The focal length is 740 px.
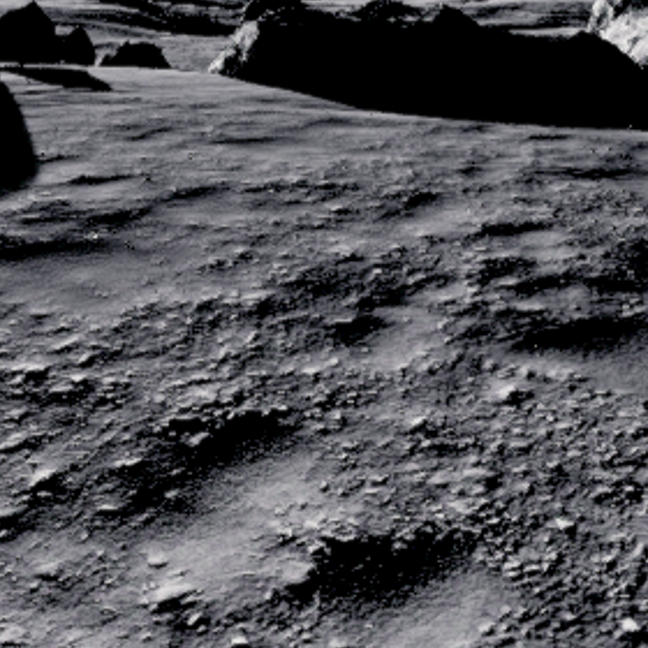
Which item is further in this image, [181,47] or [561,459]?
[181,47]

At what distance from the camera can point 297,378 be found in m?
4.03

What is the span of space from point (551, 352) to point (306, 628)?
242 centimetres

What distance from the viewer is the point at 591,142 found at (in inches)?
377

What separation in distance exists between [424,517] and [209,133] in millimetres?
7587

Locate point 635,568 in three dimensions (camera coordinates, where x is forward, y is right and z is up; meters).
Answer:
(2.79, 1.16, -0.91)

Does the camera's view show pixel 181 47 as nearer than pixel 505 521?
No

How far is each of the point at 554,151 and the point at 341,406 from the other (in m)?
6.41

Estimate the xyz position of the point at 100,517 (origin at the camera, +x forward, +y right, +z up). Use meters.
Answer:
(3.01, -0.92, -0.79)

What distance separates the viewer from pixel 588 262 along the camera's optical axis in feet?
18.4

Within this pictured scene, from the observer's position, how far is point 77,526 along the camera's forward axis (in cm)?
296

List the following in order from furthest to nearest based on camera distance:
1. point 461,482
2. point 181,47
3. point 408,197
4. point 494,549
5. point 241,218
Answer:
point 181,47
point 408,197
point 241,218
point 461,482
point 494,549

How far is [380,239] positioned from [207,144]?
3821mm

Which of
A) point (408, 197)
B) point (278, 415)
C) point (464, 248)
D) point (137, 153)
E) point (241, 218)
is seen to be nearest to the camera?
point (278, 415)

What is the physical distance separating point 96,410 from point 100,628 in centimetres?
142

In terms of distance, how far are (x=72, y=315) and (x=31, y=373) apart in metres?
0.75

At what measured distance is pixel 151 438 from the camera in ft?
11.5

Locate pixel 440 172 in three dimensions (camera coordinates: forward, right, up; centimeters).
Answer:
(797, 124, 163)

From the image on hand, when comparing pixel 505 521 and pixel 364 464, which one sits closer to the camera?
pixel 505 521

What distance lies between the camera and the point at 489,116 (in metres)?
14.2

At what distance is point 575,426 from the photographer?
3626 millimetres

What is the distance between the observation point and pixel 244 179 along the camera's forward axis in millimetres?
7545

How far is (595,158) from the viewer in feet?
28.6
